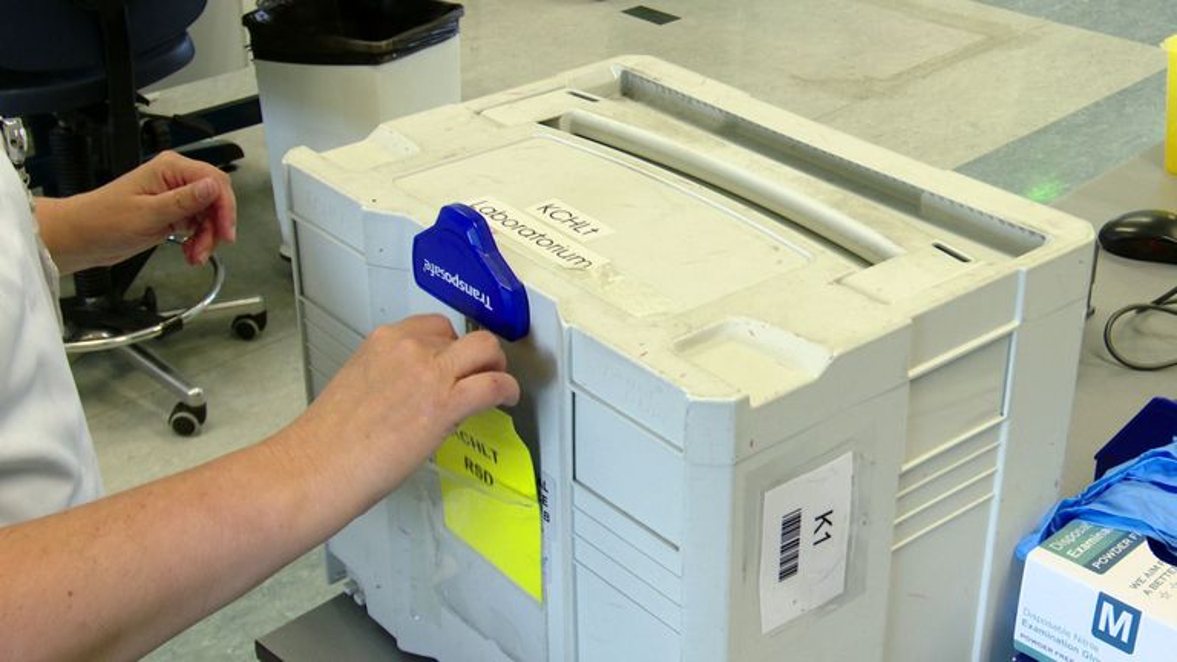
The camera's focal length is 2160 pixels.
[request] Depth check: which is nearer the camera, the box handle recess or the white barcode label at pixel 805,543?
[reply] The white barcode label
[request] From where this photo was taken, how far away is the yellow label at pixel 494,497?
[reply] 1.37 metres
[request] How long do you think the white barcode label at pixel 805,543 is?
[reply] 0.11 metres
